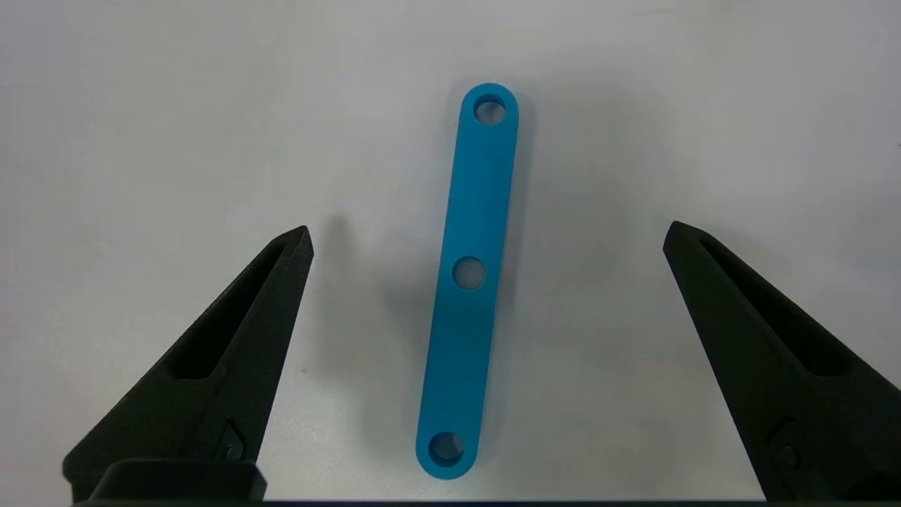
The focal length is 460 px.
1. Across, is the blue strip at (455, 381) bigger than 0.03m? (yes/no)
no
